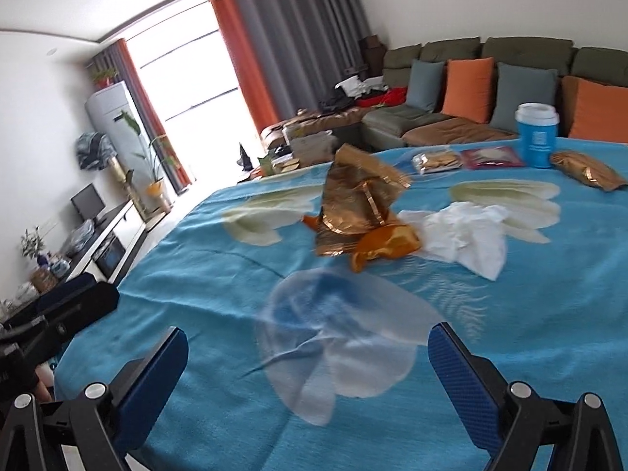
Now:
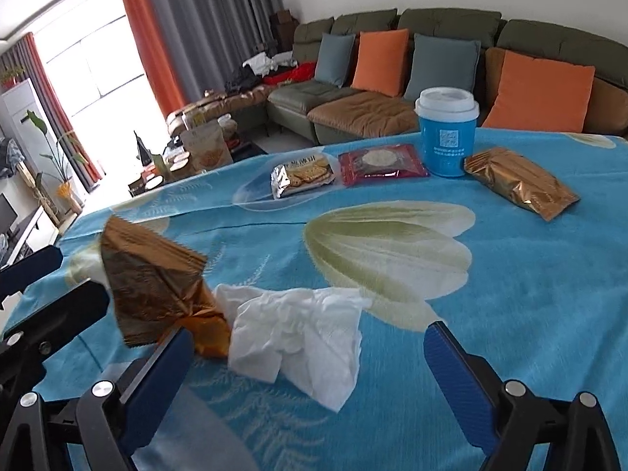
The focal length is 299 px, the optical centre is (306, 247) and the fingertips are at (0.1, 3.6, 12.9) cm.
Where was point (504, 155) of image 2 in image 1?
[576, 153]
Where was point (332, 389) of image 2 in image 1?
[491, 263]
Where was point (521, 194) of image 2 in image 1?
[589, 175]
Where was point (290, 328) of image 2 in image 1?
[462, 228]
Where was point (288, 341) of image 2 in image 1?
[460, 237]
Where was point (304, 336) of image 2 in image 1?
[472, 233]
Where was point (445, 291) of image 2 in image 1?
[546, 225]
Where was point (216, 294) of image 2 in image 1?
[400, 216]
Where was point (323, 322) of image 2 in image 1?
[485, 224]
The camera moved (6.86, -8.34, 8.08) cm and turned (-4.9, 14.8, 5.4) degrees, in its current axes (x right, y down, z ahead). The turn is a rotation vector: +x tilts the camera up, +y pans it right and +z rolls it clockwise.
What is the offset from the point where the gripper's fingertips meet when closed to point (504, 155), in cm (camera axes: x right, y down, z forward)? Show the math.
Match in image 1: (576, 153)
Lens distortion: too large to triangulate
Depth by eye ~ 23.1 cm
Right of the camera ~ 19.1 cm
Down from the camera ~ -8.9 cm
From the fingertips = (right, down, depth) - fingertips = (19.1, -8.9, 23.1) - (0.1, 3.6, 12.9) = (19.0, -12.5, 10.2) cm
Between the fingers? no
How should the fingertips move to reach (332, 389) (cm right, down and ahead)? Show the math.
Match in image 1: (491, 263)
Lens distortion: too large to triangulate
Depth by eye ~ 13.0 cm
Right of the camera ~ 1.2 cm
Down from the camera ~ 6.7 cm
From the fingertips = (right, down, depth) - fingertips = (1.2, 6.7, 13.0) - (0.1, 3.6, 12.9) = (1.1, 3.1, 0.1) cm
Between the fingers? no
